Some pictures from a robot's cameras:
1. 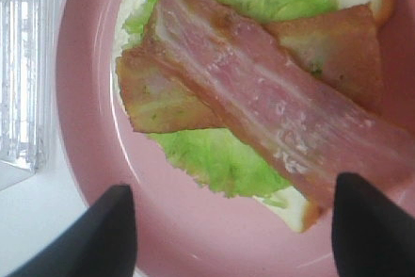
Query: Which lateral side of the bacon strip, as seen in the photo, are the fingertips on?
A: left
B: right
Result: A
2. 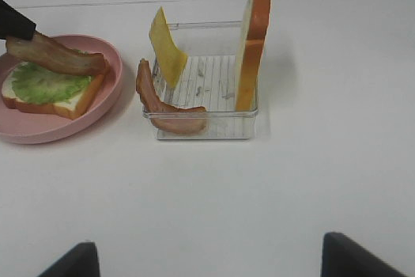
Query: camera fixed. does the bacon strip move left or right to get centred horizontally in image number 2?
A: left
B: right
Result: B
